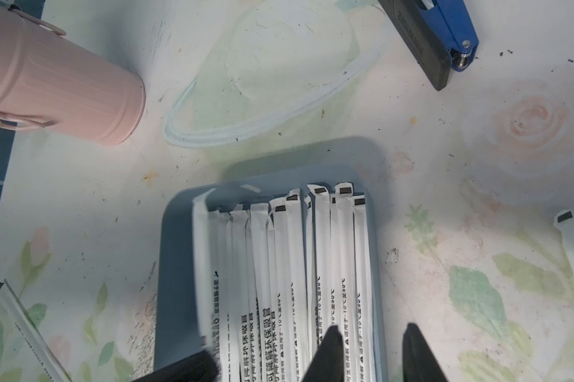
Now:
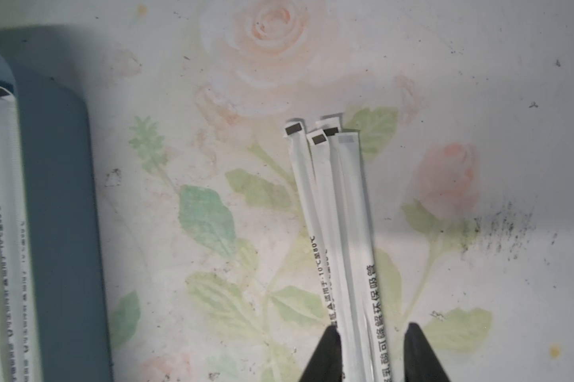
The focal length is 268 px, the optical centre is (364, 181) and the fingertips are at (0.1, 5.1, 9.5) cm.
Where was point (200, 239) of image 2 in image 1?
[471, 318]
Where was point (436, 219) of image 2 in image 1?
out of view
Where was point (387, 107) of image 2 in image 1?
out of view
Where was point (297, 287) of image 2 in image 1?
out of view
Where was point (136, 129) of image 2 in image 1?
[410, 215]
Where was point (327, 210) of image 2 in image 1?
out of view
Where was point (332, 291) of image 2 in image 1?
out of view
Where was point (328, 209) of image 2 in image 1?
out of view
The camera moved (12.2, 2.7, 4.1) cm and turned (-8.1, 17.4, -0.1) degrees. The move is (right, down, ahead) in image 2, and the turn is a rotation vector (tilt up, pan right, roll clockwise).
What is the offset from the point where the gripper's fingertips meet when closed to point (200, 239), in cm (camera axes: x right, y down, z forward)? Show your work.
Match in image 1: (471, 318)
Lens distortion: small
Without the rotation = (471, 318) rotated by (8.1, -17.4, 0.1) degrees = (381, 266)
Shift in x = 381 - 200 = 181 px
Pixels from centre = 381 - 364 = 17 px
Depth = (focal length · move right - pixels from centre · move ahead) / shift = (268 · 12.2 - 17 · 4.1) / 181 = (3269.6 - 69.7) / 181 = 3199.9 / 181 = 17.7 cm
Right of the camera ≈ -10.9 cm
Down from the camera ≈ 3.6 cm
From the fingertips = (right, down, depth) - fingertips = (-10.9, 3.6, 17.7) - (0.1, 5.1, 9.5) = (-11.0, -1.5, 8.2) cm
Would the fingertips close on that exact spot? no
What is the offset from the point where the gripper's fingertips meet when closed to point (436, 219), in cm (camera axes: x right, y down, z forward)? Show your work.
Match in image 1: out of view, so can't triangulate
Depth ≈ 17.9 cm
Right of the camera = (x - centre x) · depth / focal length = (436 - 364) · 17.9 / 268 = 4.8 cm
Down from the camera = (y - centre y) · depth / focal length = (219 - 181) · 17.9 / 268 = 2.5 cm
From the fingertips = (right, down, depth) - fingertips = (4.8, 2.5, 17.9) - (0.1, 5.1, 9.5) = (4.7, -2.6, 8.4) cm
Would the fingertips close on that exact spot? no
